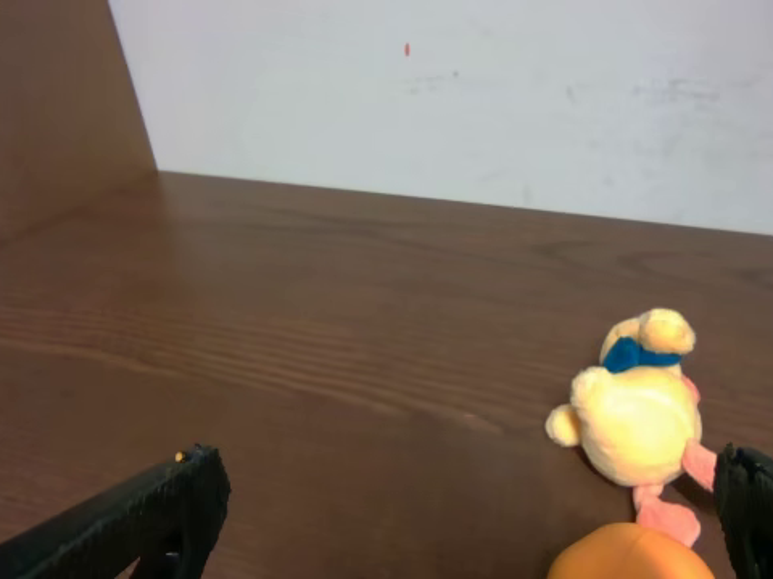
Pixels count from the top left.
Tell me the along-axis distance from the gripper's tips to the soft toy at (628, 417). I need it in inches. 5.5
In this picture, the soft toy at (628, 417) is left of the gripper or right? right
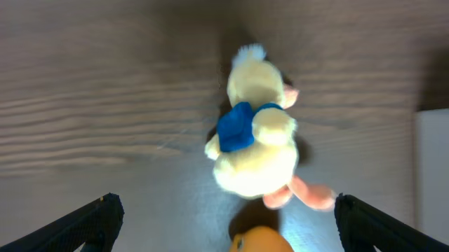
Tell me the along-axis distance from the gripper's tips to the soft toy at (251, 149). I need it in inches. 3.2
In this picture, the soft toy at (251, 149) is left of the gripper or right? right
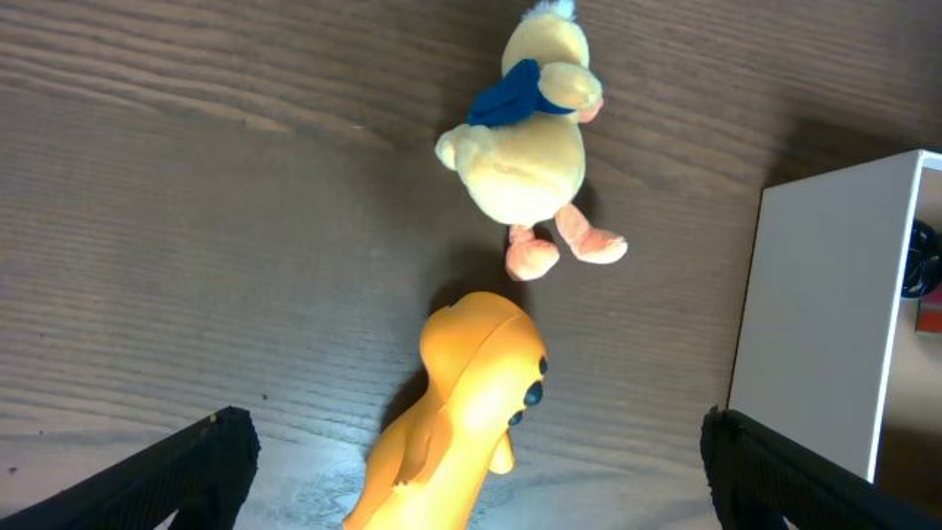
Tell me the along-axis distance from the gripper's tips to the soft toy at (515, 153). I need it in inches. 6.5
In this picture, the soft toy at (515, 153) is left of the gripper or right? right
